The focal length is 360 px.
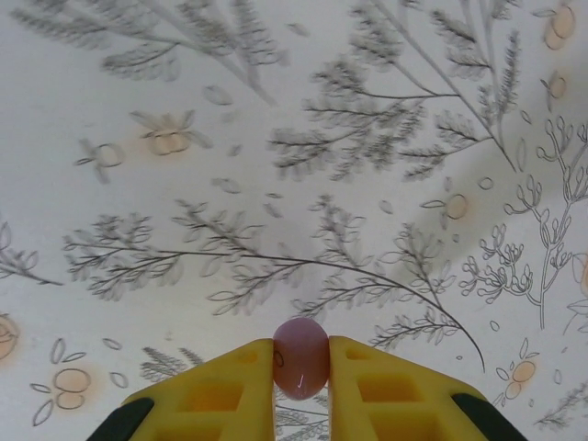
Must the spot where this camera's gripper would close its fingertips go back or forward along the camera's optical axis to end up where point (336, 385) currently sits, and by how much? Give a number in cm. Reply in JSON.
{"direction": "back", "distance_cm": 2.5}

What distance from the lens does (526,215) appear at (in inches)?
5.34

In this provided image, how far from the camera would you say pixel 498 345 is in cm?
15.0

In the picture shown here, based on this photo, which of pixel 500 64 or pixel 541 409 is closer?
pixel 500 64

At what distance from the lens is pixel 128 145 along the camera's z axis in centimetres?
8.8

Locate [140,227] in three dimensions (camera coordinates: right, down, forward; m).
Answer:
(-0.041, 0.002, 0.094)

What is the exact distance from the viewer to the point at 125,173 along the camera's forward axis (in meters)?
0.090

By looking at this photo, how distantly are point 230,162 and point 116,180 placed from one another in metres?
0.029

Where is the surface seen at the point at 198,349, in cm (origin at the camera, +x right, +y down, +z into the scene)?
(-3.0, 3.9, 10.9)

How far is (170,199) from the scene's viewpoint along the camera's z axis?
95mm

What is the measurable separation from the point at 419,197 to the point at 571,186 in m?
0.070

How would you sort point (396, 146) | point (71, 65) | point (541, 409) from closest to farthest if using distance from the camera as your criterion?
1. point (71, 65)
2. point (396, 146)
3. point (541, 409)

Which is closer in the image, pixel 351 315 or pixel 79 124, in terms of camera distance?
pixel 79 124

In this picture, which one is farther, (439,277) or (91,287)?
(439,277)

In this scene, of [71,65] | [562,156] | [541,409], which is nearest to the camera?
[71,65]

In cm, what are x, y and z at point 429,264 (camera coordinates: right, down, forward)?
(4.7, 1.6, 12.7)

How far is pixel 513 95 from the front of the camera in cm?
11.9

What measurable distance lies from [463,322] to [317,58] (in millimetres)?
112

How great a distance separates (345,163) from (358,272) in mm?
36

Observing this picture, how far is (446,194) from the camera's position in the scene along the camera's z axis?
0.122 meters

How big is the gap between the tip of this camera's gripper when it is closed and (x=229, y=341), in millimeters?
28

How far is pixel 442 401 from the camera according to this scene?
0.061m

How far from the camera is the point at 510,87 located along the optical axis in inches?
4.66

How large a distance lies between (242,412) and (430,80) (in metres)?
0.103

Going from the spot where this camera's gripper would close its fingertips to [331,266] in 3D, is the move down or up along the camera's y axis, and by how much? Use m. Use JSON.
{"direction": "up", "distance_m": 0.021}

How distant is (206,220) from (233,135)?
2.4cm

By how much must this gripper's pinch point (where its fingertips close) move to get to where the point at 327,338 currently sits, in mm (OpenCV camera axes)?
(7, -5, -1)
